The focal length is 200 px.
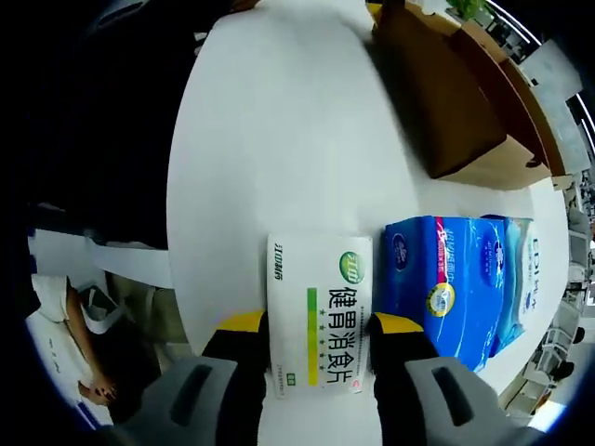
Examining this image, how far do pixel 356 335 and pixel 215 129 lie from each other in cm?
19.9

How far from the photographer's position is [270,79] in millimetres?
160

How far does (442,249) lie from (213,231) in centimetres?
15.5

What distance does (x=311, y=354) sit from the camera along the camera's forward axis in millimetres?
98

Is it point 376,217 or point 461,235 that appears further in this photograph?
point 376,217

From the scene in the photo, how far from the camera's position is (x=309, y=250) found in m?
0.112

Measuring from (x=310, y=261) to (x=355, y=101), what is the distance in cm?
16.0

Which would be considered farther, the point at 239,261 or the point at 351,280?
the point at 239,261

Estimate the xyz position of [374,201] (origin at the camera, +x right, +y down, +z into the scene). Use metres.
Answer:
(0.050, -0.021, 0.151)

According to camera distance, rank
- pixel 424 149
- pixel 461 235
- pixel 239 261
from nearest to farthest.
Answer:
pixel 461 235 < pixel 239 261 < pixel 424 149

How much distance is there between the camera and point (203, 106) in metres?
0.150

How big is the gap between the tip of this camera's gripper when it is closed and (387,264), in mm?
55

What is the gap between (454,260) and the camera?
0.089m

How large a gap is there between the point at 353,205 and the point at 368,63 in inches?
7.71

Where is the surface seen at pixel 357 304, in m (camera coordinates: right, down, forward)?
(0.027, 0.046, 0.108)

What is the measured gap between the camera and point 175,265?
0.131 metres

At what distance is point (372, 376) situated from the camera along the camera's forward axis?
0.132 meters

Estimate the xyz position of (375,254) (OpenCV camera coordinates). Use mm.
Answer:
(49, 21, 145)

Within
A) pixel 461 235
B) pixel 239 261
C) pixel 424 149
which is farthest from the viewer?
pixel 424 149

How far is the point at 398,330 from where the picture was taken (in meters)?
0.081

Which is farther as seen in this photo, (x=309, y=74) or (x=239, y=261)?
(x=309, y=74)

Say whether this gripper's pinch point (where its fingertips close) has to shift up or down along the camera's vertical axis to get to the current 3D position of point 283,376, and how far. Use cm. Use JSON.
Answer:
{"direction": "down", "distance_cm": 3.8}

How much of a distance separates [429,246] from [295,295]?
79 millimetres

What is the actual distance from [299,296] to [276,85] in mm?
194

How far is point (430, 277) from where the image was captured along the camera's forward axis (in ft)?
0.296

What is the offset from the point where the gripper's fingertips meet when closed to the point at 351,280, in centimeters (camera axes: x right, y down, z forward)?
(1.2, -2.5, -1.8)

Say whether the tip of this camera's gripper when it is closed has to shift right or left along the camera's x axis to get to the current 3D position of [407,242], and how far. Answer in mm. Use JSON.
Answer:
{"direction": "right", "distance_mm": 46}
